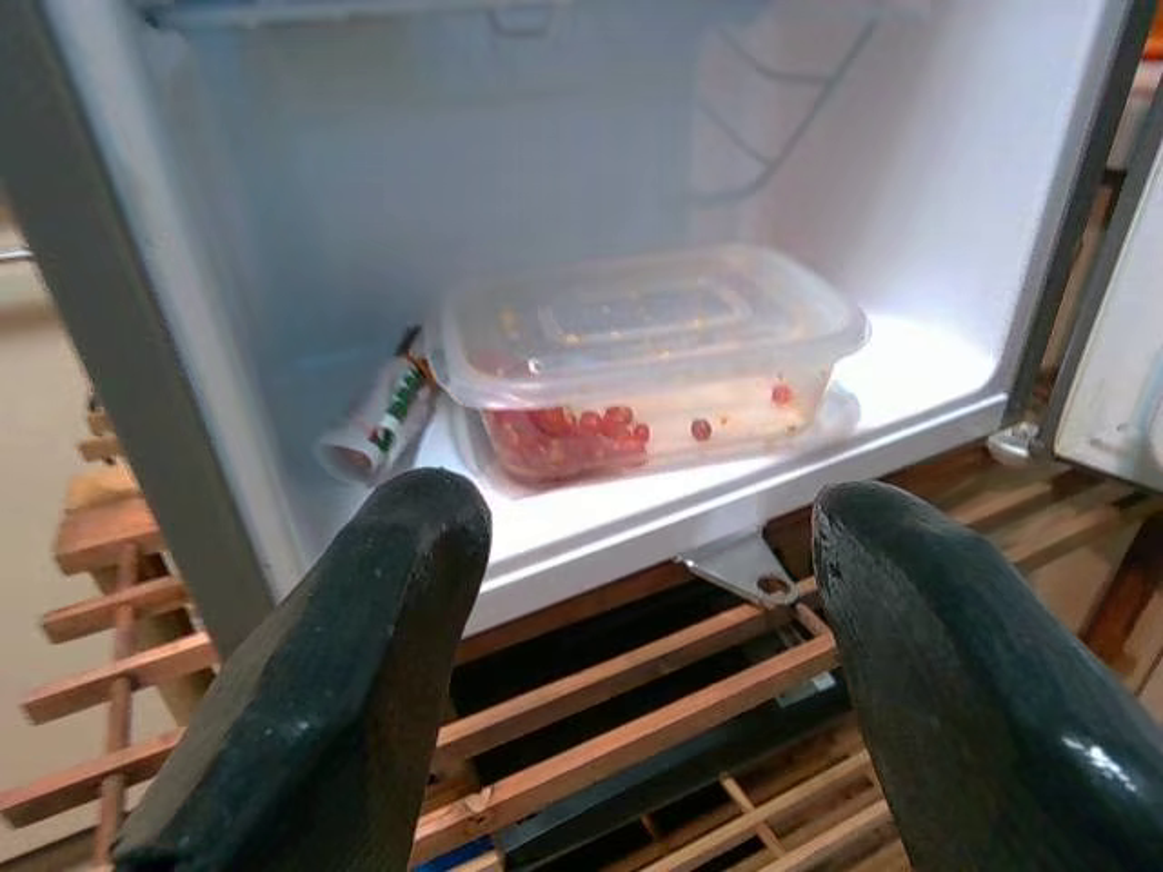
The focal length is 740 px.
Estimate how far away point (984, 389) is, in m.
0.398
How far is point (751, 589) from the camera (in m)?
0.326
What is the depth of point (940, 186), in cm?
39.1
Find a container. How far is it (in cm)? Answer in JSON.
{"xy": [684, 355], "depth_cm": 33.7}
